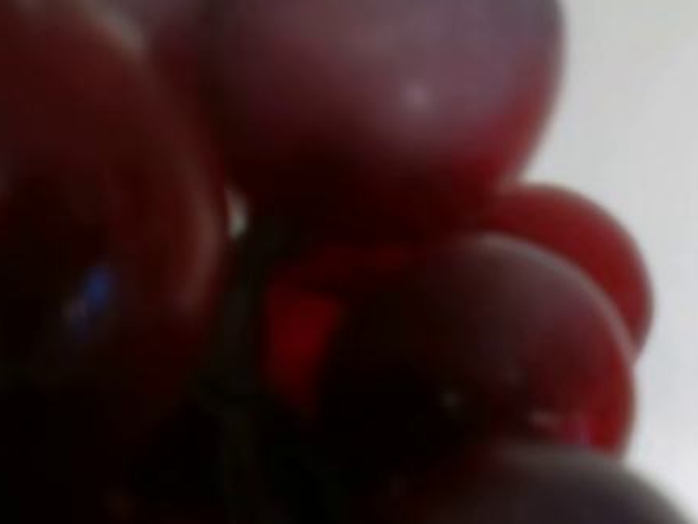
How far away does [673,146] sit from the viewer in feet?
1.09

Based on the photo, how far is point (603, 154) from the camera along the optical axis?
1.102 ft

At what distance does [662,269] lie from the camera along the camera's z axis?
13.24 inches

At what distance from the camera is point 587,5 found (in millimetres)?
334

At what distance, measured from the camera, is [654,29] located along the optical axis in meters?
0.33

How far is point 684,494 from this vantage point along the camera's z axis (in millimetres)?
340

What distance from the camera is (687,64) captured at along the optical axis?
0.33m

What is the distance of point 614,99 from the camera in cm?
33.5

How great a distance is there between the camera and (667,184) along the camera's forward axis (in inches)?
13.18
